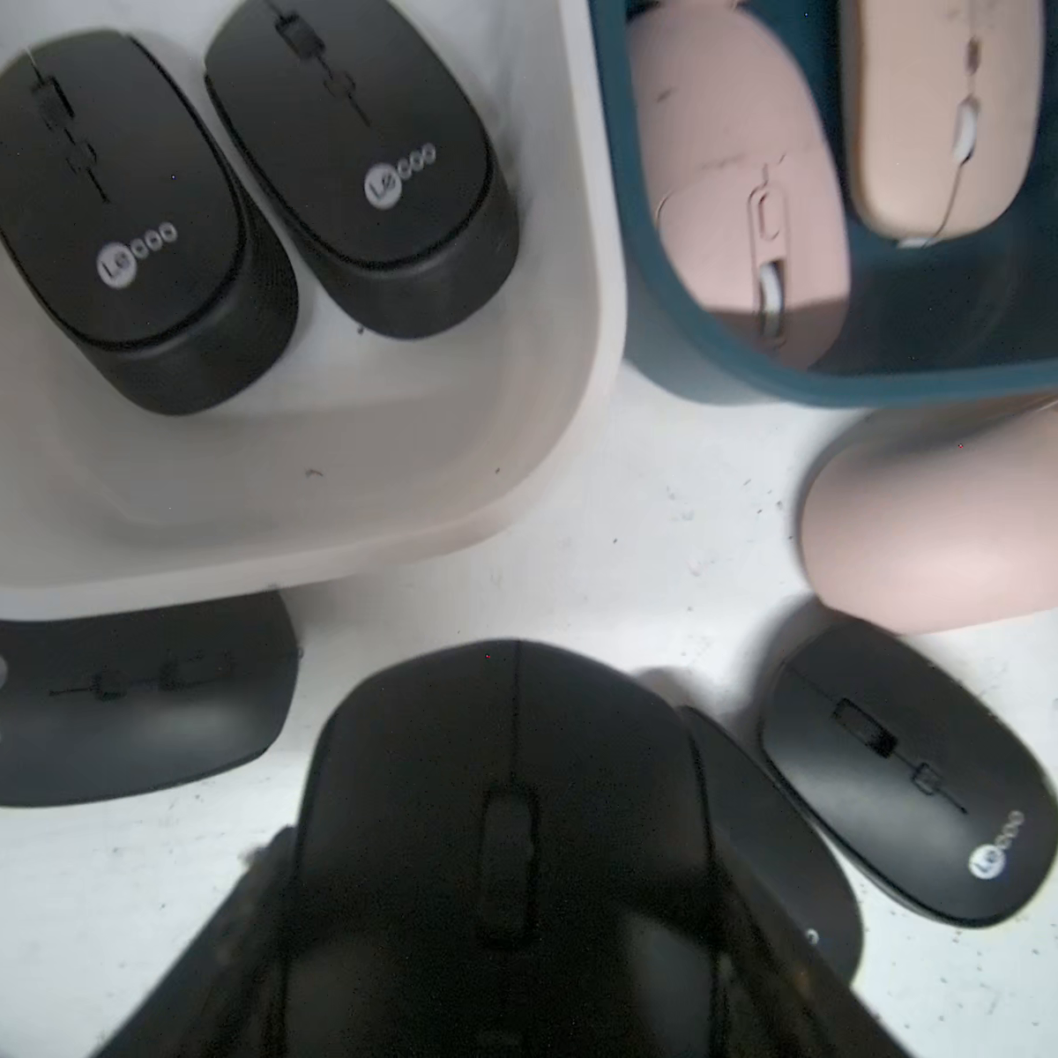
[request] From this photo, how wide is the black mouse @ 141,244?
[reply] roughly 2.2 inches
